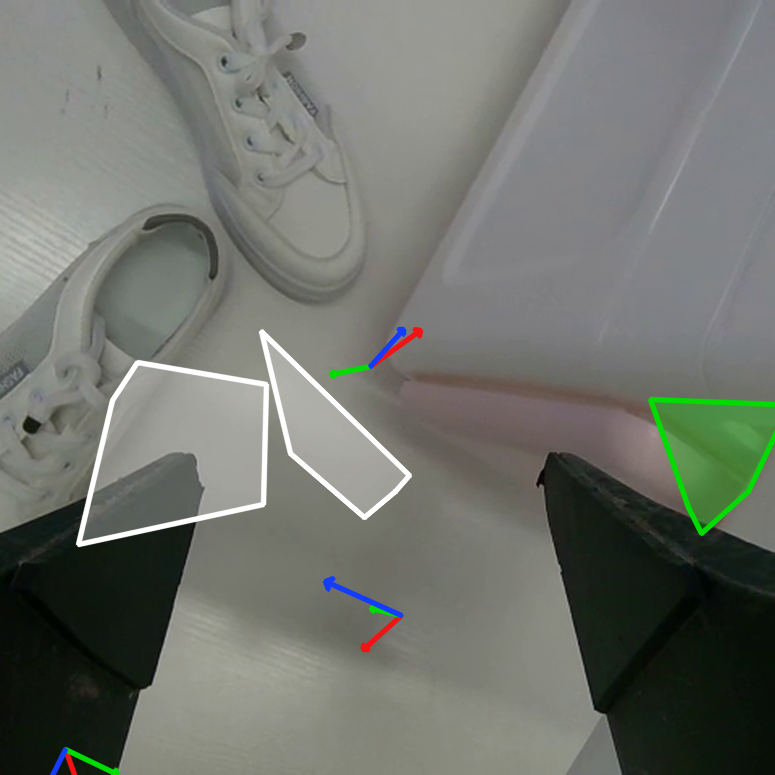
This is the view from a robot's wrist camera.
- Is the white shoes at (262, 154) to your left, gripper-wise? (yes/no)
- Yes
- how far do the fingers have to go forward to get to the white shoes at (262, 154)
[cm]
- 23.2 centimeters
